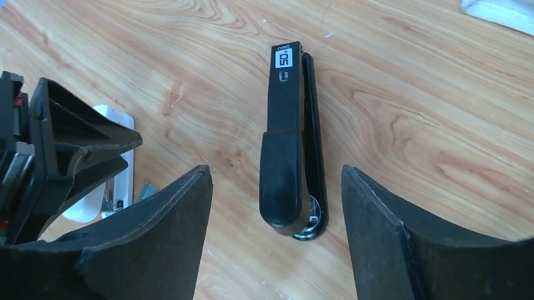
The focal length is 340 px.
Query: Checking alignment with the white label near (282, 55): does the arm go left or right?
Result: right
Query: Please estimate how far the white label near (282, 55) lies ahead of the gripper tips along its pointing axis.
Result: 132 mm
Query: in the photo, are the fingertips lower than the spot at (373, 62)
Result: yes
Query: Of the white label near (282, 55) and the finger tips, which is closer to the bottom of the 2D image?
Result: the finger tips
